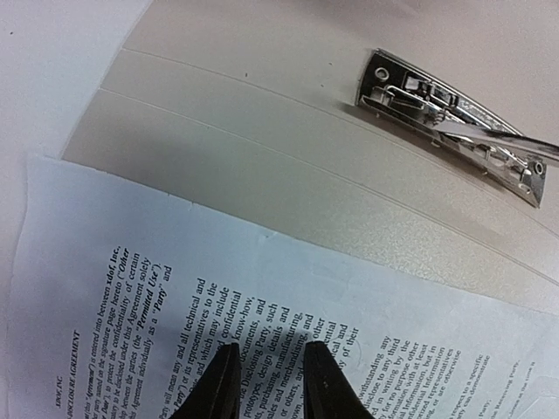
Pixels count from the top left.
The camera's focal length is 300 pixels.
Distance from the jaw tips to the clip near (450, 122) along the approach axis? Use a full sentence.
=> Moving straight along its axis, the tool tip reaches the level of the clip near (450, 122) after 4.0 cm.
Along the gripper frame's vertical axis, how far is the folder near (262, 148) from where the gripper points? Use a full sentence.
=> For the arm to point straight at the folder near (262, 148), its up/down shift in the gripper's own frame is 6.1 cm up.
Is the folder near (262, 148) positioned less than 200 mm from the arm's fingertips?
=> yes
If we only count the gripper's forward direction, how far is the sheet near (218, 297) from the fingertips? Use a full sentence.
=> Depth-wise, along the approach, the sheet near (218, 297) lies in front of the fingers by 1.3 cm.
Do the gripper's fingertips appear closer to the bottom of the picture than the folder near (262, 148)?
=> Yes.
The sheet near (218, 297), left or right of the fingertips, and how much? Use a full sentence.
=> The horizontal offset in the image from the tool tip to the sheet near (218, 297) is 1.8 cm left.
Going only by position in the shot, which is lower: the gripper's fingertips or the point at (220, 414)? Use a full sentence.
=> The point at (220, 414) is lower in the shot.
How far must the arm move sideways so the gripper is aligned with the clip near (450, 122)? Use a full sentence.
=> Lining my fingers up with the clip near (450, 122) takes a sideways move of 6.9 cm right.
